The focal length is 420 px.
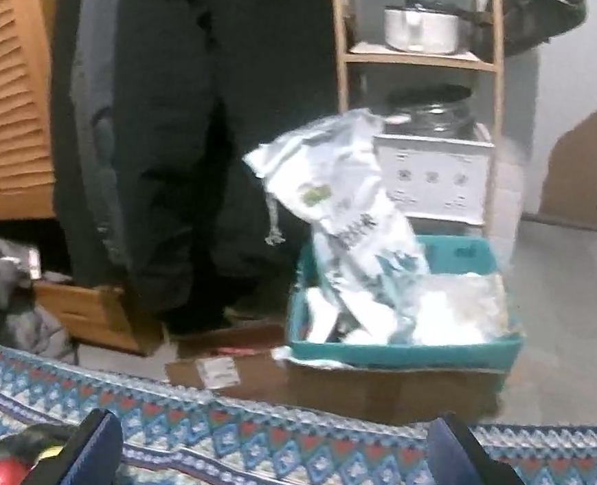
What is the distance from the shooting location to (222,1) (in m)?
0.582

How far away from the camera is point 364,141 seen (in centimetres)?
67.3

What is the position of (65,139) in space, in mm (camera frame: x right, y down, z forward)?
(-408, -197, 662)

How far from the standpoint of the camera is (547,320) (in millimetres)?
1075

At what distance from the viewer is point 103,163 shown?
2.108 ft

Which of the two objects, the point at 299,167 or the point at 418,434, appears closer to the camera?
the point at 418,434

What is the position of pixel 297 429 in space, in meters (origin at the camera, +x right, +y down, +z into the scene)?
(0.000, 0.200, 0.427)

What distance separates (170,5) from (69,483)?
65.1 cm

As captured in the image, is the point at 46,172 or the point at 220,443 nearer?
the point at 220,443

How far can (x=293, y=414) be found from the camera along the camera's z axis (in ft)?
1.450

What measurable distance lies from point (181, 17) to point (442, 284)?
1.828ft

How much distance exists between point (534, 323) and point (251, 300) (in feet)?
2.632

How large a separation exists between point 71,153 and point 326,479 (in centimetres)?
65.7

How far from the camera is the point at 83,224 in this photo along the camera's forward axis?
0.724 metres

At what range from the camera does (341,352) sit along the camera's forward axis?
22.73 inches

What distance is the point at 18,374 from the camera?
0.517 meters

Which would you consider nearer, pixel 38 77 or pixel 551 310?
pixel 38 77
